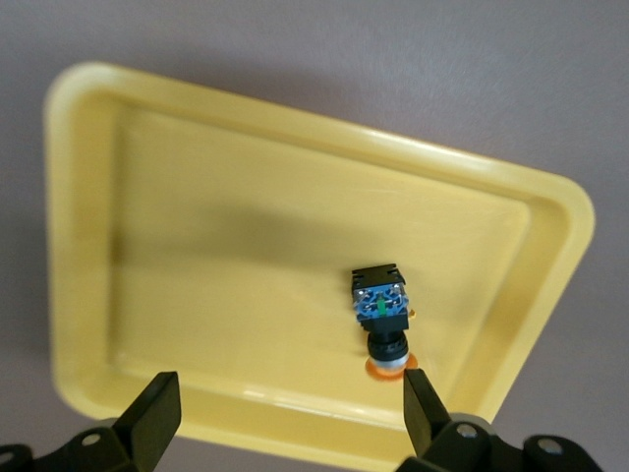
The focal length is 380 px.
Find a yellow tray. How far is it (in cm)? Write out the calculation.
Pixel: (246, 167)
Edges: (48, 228), (532, 345)
Span in the image = sqrt((532 - 48)**2 + (345 - 228)**2) = 498 px
True span ~ 33.0 cm
Depth = focal length * true span / span in the image = 380 * 33.0 / 498 = 25.2 cm
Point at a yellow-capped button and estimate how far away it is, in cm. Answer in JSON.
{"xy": [382, 319], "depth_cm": 25.5}
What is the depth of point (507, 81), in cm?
22.7
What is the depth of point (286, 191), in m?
0.26
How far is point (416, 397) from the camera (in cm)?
12.6
